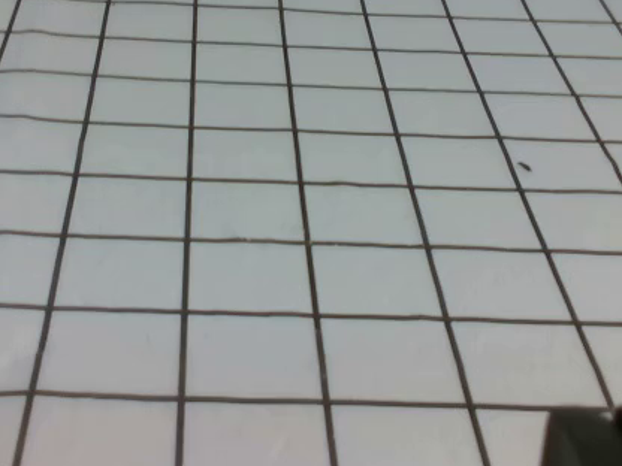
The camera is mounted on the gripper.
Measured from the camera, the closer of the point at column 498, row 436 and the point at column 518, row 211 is the point at column 498, row 436.
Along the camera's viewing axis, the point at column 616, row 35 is 57.5 cm out.
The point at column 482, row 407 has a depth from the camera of 34.8 cm.
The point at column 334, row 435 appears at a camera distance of 32.8 cm.
